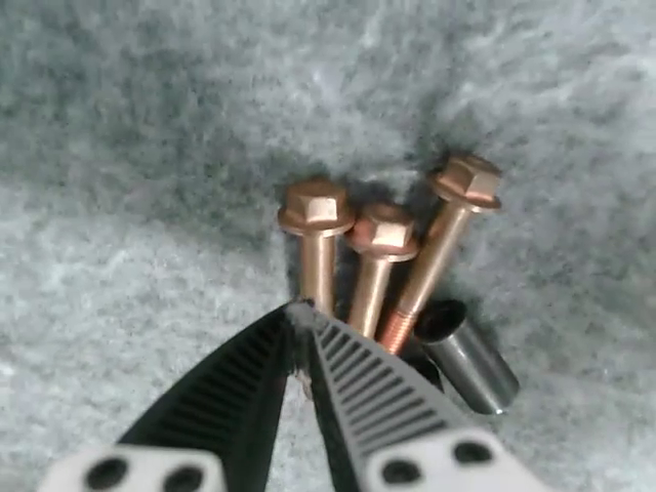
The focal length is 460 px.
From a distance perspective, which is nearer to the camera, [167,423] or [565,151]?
[167,423]

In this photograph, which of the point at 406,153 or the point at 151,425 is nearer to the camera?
the point at 151,425

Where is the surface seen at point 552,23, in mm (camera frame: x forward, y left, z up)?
(108, -53, 52)

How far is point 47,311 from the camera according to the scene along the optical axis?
144 millimetres

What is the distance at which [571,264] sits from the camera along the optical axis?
0.441ft

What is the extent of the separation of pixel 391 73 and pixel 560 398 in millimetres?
117

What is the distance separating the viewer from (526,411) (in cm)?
15.5

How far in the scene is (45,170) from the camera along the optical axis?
0.417 ft

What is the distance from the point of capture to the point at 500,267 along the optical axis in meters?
0.14

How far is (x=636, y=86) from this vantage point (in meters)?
0.11

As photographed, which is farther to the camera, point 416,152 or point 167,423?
point 416,152

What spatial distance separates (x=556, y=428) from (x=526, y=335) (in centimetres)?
3.9

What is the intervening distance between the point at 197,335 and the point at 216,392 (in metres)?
0.06

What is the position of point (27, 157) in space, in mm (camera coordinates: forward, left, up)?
(126, 81, 24)

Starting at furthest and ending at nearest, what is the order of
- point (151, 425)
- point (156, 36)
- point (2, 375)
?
point (2, 375) > point (156, 36) > point (151, 425)

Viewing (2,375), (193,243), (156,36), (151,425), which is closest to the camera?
(151,425)

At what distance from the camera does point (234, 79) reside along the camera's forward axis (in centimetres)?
11.6

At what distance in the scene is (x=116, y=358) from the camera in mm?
151

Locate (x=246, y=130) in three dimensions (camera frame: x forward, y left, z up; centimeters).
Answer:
(12.1, 2.1, 3.0)

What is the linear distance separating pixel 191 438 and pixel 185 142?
75mm

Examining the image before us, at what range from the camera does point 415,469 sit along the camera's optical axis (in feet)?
0.23

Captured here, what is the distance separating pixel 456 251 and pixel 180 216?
3.14 inches

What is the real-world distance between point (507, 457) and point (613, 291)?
0.289ft
